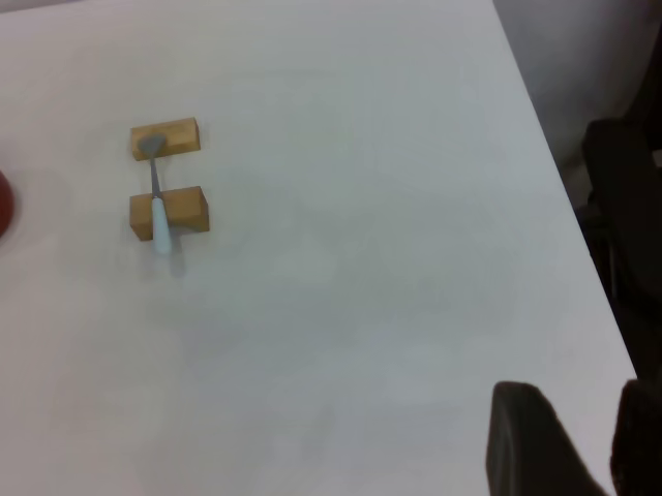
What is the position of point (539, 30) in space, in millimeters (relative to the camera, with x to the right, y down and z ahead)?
(304, -318, 904)

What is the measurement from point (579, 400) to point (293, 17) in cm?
48.2

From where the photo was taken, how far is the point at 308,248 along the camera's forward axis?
1.784 feet

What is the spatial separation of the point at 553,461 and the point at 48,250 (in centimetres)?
53.8

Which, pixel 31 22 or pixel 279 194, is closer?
pixel 279 194

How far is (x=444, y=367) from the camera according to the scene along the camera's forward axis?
486 millimetres

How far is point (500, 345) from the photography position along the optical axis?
19.41 inches

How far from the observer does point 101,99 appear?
2.099 feet

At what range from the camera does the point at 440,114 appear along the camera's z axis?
2.012ft

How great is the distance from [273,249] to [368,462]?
0.19 metres

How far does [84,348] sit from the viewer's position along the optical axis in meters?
0.51

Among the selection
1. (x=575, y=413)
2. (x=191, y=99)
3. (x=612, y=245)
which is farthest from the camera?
(x=612, y=245)

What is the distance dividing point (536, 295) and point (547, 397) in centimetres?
8.4

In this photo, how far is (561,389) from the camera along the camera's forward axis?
0.47m

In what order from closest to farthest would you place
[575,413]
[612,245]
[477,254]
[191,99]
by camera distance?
[575,413]
[477,254]
[191,99]
[612,245]

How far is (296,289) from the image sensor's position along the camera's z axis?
524 millimetres

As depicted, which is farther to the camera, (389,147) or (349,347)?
(389,147)

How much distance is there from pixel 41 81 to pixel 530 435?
2.219 ft

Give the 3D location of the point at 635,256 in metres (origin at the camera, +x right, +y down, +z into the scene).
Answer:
(0.344, 0.004, 0.705)

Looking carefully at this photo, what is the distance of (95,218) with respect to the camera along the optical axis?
0.57 meters

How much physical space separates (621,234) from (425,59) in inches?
11.84

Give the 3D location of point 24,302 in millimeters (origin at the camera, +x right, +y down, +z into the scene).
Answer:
(-251, 41, 529)

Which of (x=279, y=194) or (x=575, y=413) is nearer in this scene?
(x=575, y=413)
